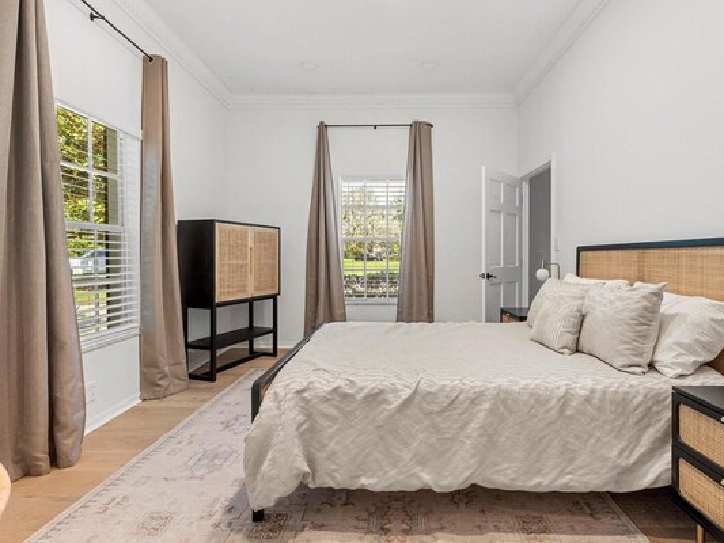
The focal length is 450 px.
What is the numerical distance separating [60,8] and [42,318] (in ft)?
5.85

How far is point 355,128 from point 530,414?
399 centimetres

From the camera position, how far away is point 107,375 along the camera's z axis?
310cm

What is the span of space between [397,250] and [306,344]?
107 inches

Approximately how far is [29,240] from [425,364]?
1984mm

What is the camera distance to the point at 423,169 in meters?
4.84

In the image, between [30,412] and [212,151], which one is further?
[212,151]

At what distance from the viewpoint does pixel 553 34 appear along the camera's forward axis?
11.5 ft

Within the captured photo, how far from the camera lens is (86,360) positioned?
2897 millimetres

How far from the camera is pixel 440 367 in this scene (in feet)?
6.54

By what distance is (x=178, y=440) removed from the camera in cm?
267

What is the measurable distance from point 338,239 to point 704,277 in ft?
11.5

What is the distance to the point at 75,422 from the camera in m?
2.43

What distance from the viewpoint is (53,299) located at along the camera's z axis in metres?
2.37

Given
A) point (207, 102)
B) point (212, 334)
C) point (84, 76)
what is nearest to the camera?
point (84, 76)

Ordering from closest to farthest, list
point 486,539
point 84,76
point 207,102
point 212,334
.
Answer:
1. point 486,539
2. point 84,76
3. point 212,334
4. point 207,102

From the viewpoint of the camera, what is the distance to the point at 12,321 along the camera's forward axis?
223 cm

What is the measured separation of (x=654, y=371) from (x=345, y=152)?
12.8 ft

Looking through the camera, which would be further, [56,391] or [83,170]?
[83,170]

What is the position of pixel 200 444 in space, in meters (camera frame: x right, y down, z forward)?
(-0.92, 0.99, 2.61)

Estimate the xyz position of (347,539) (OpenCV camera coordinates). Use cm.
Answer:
(-5, 103, 174)

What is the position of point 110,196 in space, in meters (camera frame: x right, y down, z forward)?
(-1.76, -0.53, 3.24)

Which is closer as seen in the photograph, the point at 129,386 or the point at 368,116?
the point at 129,386
